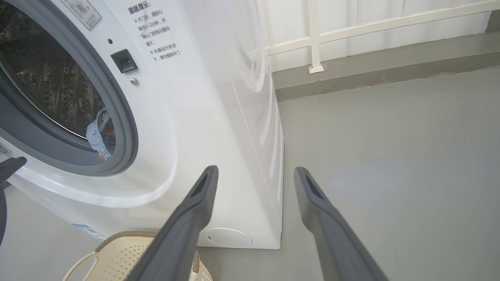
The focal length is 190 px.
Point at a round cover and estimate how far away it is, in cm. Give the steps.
Location: (228, 237)
Edge pixels: (205, 236), (251, 239)
Apparent span = sqrt((251 - 205)**2 + (239 - 236)**2) = 46 px
True span ~ 9.8 cm
Distance from the camera = focal length * true span / apparent span = 190 * 9.8 / 46 = 40.5 cm
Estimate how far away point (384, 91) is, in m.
0.695
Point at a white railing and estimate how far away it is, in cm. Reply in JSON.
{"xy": [312, 38], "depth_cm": 75.5}
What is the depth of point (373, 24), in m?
0.708
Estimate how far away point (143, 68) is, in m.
0.189
